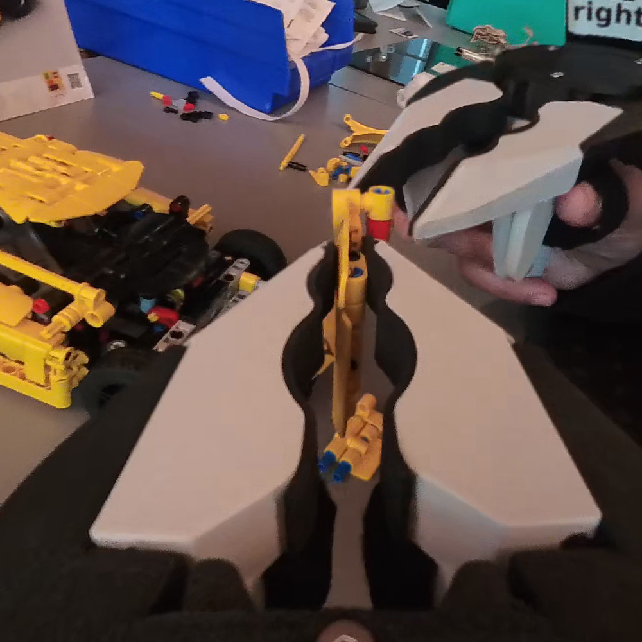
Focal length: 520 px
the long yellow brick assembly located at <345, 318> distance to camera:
133 millimeters
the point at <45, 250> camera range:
254 millimeters
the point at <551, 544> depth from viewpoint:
64 millimeters
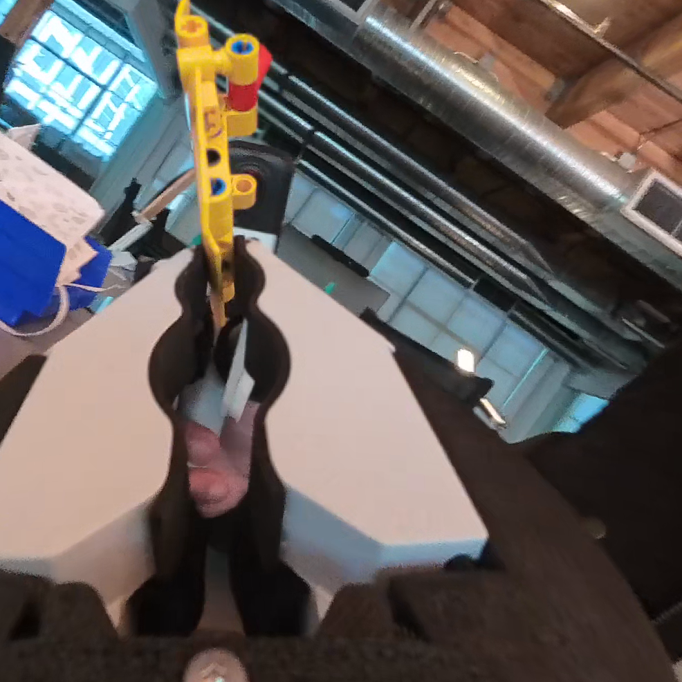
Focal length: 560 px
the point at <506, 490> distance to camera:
80 millimeters
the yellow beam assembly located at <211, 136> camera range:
118 millimeters
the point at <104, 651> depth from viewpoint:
51 millimeters
